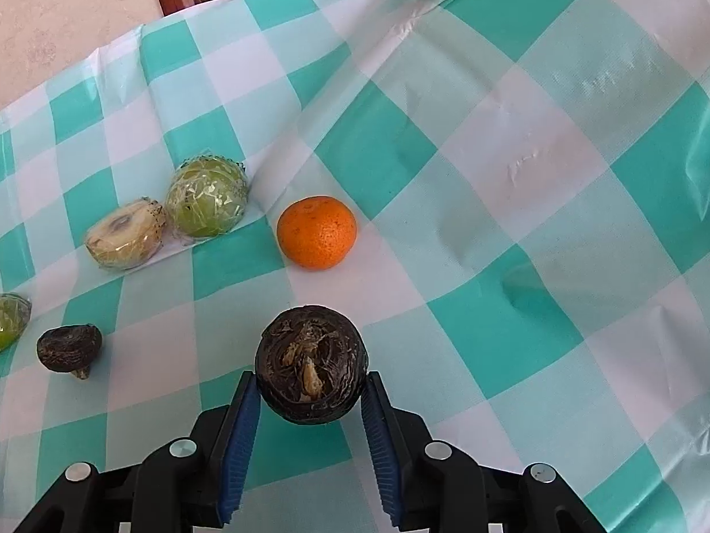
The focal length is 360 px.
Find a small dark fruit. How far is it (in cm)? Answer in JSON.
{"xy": [312, 359], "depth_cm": 10.8}
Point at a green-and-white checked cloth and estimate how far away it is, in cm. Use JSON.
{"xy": [538, 125], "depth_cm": 10.5}
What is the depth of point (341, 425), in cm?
13.2
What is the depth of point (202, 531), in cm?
11.1
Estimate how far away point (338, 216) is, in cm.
17.4
